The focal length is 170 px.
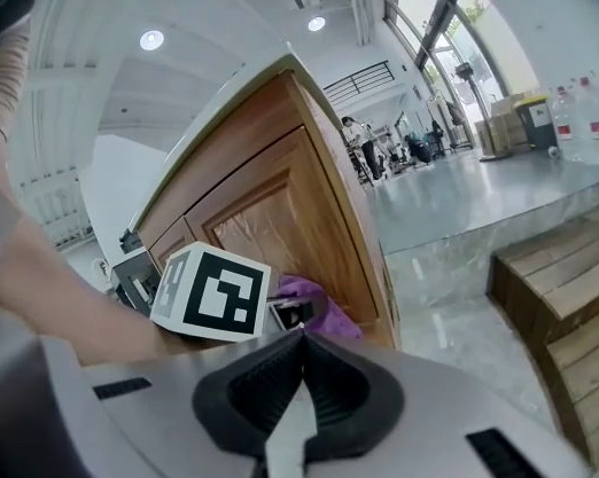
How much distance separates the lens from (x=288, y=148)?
191mm

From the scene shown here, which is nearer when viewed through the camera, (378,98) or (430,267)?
(430,267)

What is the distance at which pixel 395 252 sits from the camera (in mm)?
562

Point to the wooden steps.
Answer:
(586, 285)

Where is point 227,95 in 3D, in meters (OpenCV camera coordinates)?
(-0.089, -0.177, 0.171)

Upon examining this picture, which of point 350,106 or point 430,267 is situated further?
point 350,106

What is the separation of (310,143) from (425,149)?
4.230 metres

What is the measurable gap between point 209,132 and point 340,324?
34.1 cm

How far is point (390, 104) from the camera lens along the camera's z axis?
4.483 m

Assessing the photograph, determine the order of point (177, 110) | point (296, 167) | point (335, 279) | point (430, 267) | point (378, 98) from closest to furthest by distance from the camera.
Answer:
point (296, 167) → point (335, 279) → point (430, 267) → point (378, 98) → point (177, 110)

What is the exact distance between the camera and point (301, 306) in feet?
0.593

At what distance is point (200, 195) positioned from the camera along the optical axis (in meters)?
0.270

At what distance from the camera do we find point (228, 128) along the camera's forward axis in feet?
0.680

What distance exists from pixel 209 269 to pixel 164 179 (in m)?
0.282

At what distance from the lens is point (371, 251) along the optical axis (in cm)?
22.7

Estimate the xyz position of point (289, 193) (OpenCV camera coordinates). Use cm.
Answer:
(-1.2, -5.8, 21.4)

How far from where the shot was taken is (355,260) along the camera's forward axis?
0.214m

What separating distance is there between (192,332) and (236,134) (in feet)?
0.757
